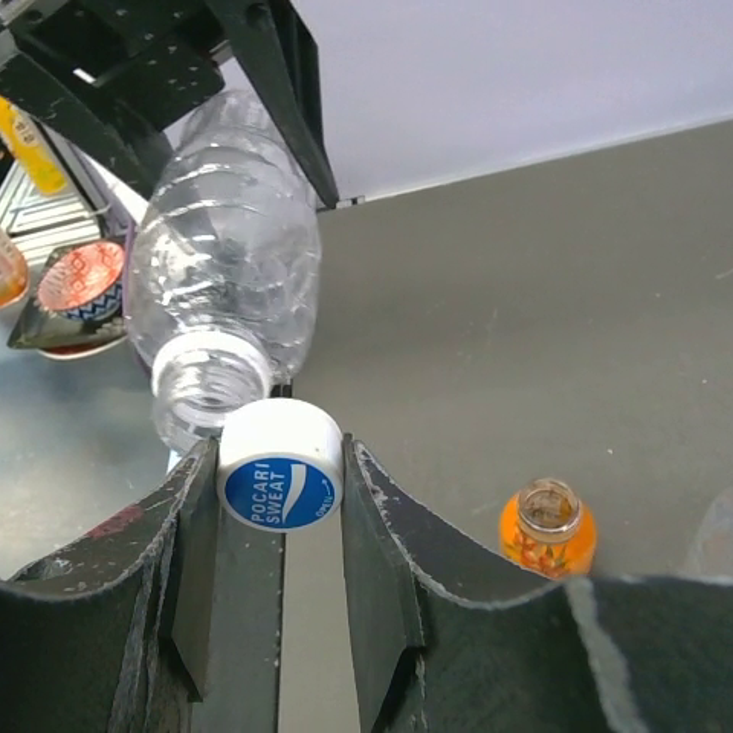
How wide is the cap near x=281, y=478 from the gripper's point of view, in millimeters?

27

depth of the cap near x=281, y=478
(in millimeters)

131

